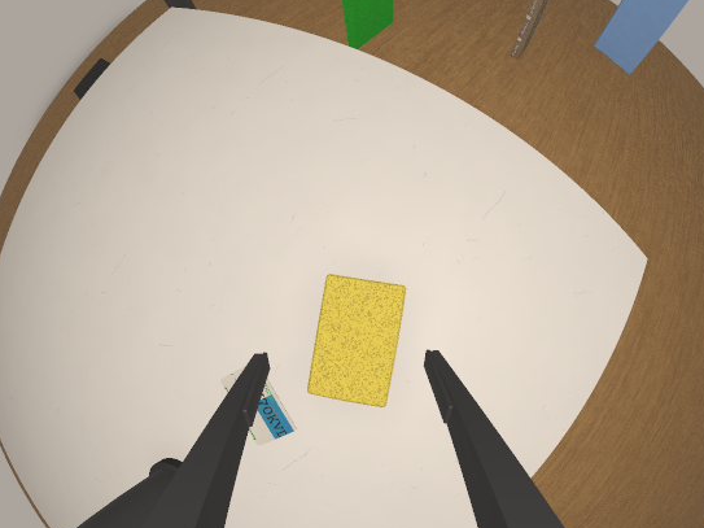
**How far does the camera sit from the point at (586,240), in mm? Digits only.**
275

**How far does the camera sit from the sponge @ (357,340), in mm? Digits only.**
252

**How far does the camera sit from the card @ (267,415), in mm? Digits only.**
275

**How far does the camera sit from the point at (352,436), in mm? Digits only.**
265

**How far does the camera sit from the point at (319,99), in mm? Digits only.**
337

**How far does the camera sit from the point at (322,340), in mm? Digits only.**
255

